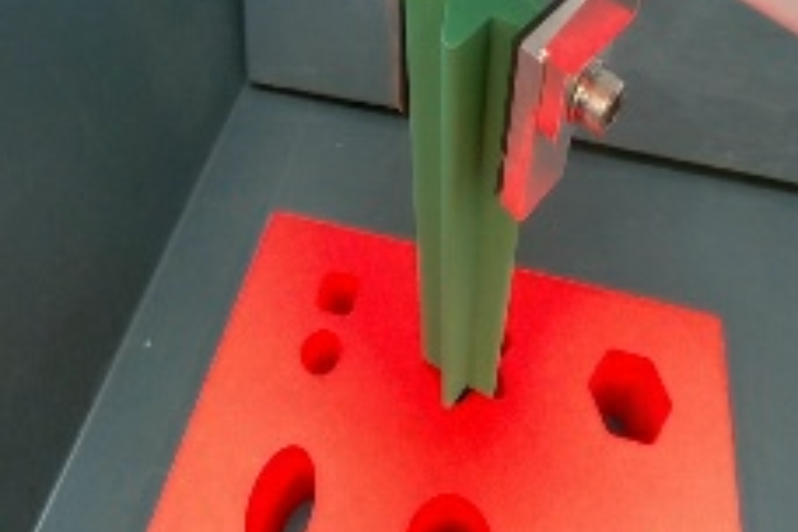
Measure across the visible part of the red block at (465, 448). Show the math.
True span ≈ 23.0 cm
Edges: (183, 448), (729, 448)
Span in the image = 729 - 183 = 546 px
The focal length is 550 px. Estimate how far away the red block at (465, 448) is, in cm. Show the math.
Depth = focal length × true span / span in the image = 550 × 23.0 / 546 = 23.2 cm
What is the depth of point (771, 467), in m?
0.277
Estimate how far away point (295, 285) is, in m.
0.267
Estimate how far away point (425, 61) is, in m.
0.133
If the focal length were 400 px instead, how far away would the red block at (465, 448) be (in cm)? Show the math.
Depth = focal length × true span / span in the image = 400 × 23.0 / 546 = 16.8 cm
